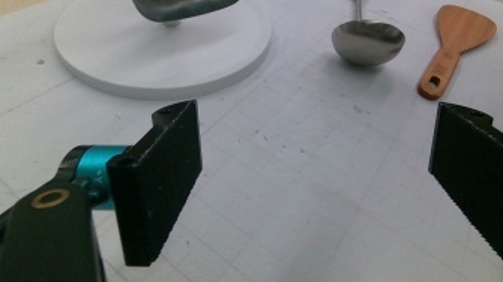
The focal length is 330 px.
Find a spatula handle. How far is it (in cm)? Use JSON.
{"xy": [437, 75], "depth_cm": 33.4}
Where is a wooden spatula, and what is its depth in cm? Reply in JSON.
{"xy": [466, 29], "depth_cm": 41.8}
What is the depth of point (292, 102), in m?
0.291
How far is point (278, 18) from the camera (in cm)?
38.8
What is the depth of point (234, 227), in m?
0.204
